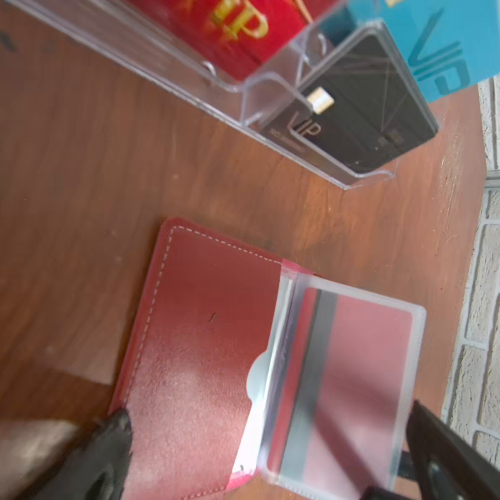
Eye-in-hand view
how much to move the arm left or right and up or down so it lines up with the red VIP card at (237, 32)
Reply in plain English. Approximately 0.9 centimetres left and 10.9 centimetres up.
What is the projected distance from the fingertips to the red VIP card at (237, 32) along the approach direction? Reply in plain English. 5.1 centimetres along the approach axis.
